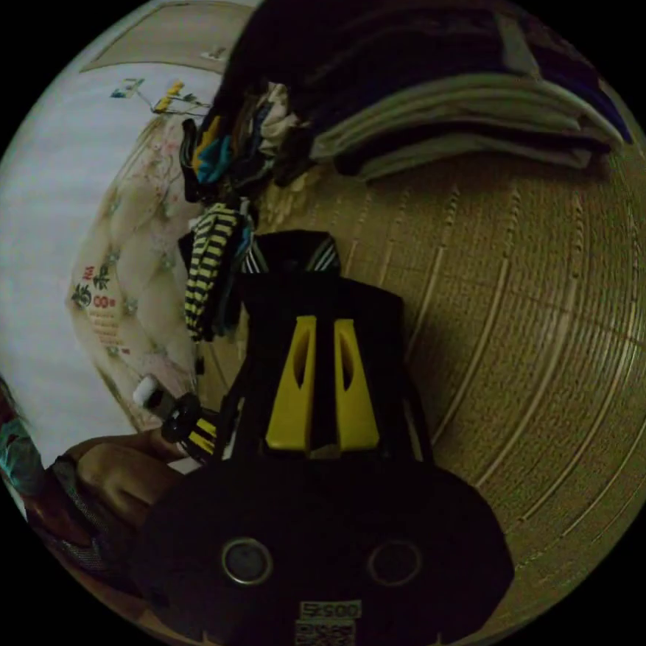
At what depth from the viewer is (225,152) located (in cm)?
32.9

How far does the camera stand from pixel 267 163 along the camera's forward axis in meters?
0.408

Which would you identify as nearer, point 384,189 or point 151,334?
point 384,189

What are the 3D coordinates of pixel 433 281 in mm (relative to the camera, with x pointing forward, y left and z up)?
(150, -88, 34)

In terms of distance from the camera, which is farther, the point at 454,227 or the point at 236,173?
the point at 236,173

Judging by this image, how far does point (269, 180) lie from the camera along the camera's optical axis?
47.0 cm

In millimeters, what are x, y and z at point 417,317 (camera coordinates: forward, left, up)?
(161, -78, 4)

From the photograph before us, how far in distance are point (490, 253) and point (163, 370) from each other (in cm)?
133.0

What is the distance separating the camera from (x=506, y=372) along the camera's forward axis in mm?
103

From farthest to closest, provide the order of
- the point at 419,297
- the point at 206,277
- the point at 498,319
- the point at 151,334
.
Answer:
1. the point at 151,334
2. the point at 206,277
3. the point at 419,297
4. the point at 498,319

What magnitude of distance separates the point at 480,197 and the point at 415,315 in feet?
0.376

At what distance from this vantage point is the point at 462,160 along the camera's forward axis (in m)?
0.125

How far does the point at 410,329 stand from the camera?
0.165 meters

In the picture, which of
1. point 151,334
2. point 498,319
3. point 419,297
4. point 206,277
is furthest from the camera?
point 151,334

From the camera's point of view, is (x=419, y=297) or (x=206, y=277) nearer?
(x=419, y=297)

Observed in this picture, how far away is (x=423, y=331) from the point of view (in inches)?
6.12

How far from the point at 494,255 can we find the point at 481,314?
0.044m

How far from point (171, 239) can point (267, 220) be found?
0.677m

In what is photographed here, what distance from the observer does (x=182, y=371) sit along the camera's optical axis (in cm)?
100.1

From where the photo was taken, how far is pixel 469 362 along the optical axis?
12.4 centimetres

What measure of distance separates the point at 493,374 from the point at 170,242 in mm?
1129

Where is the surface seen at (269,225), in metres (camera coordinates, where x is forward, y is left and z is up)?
(0.416, 0.116, 0.214)

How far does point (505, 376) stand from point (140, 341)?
1278mm
